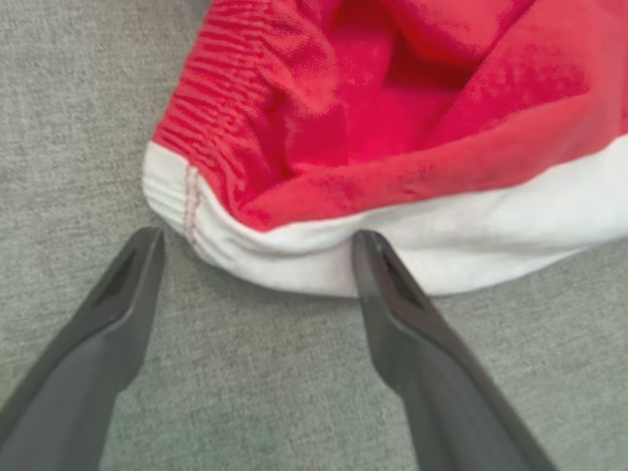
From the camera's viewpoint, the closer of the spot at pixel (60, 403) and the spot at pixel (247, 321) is the spot at pixel (60, 403).
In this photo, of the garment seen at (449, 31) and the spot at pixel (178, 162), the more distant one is the garment seen at (449, 31).
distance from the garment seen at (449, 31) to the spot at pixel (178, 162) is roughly 8 centimeters
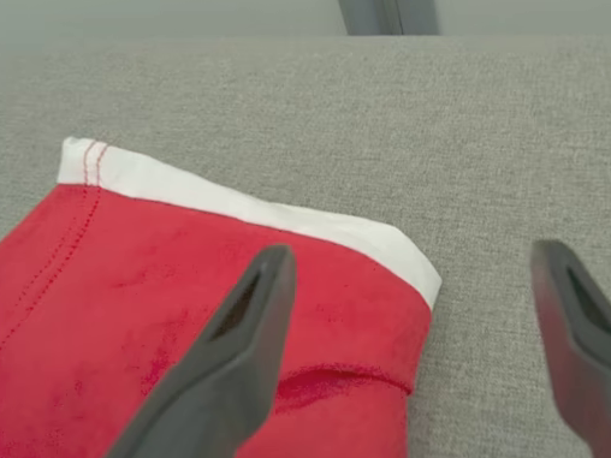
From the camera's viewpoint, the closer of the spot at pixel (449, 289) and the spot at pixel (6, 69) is the spot at pixel (449, 289).
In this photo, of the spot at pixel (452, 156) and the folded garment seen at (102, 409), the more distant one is the spot at pixel (452, 156).
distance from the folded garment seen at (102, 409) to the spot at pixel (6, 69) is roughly 34 centimeters
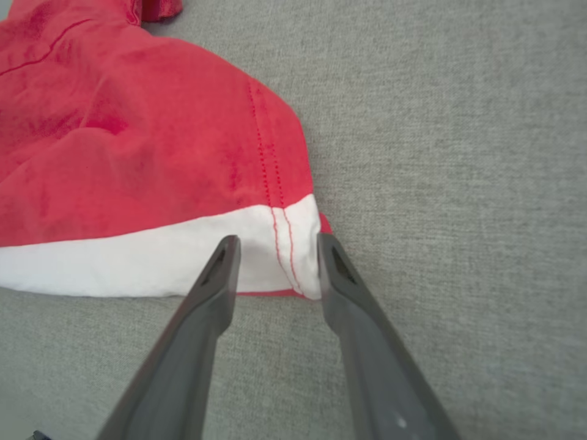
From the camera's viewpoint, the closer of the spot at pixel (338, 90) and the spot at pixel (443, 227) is the spot at pixel (443, 227).
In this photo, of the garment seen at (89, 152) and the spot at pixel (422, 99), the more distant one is the garment seen at (89, 152).
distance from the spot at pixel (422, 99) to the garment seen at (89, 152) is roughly 16 centimeters
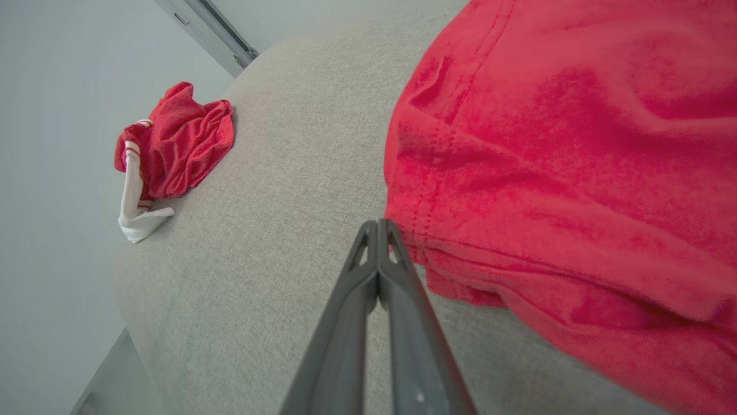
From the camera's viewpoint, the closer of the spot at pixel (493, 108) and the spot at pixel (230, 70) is the spot at pixel (493, 108).
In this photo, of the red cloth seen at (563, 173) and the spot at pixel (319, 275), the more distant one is the spot at pixel (319, 275).
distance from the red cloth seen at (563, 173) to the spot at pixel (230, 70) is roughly 103 centimeters
